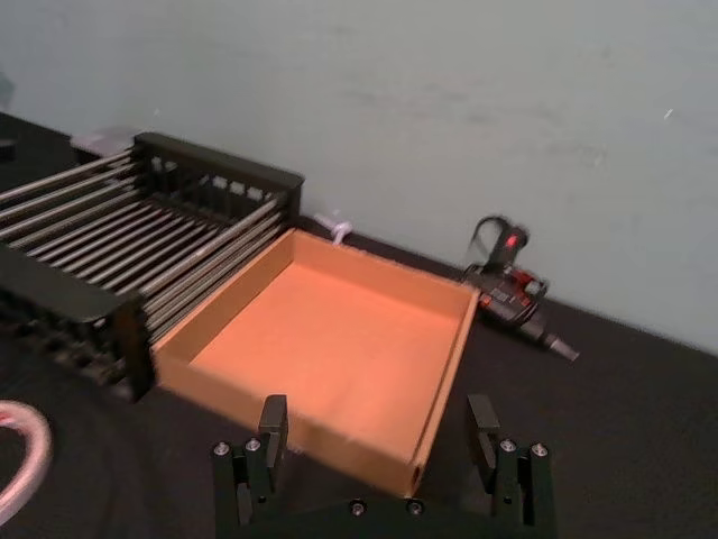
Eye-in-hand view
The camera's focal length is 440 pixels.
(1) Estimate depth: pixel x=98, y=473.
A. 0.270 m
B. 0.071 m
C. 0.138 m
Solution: A. 0.270 m
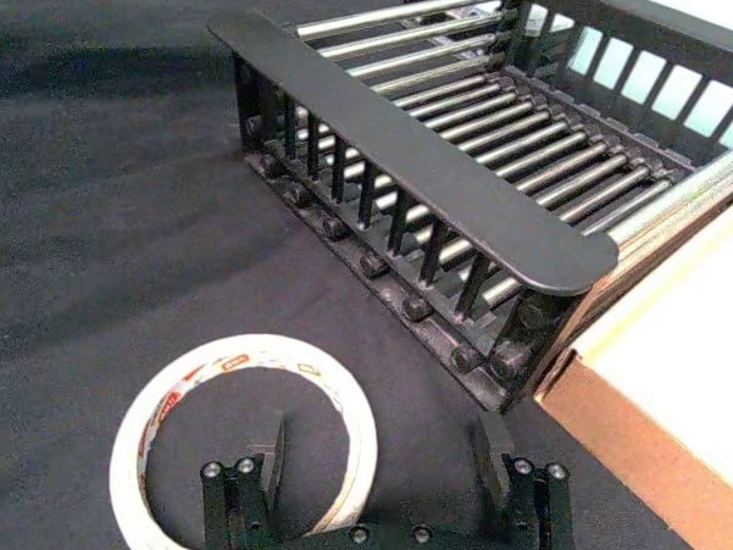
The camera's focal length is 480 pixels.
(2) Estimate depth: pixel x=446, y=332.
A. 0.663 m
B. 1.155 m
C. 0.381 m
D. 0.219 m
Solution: D. 0.219 m
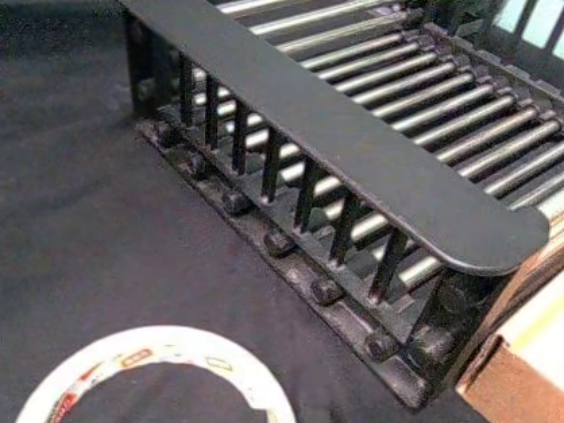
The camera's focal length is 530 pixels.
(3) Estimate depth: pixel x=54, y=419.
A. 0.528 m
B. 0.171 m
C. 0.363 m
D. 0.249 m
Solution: B. 0.171 m
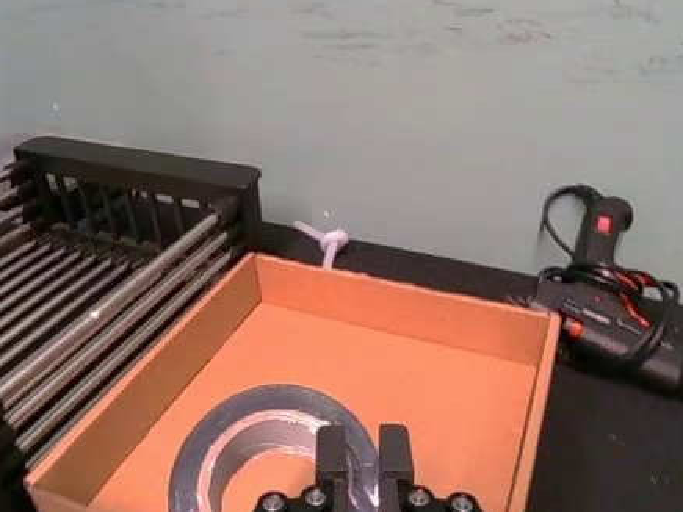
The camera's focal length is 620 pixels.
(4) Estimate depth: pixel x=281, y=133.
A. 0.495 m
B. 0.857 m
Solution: A. 0.495 m
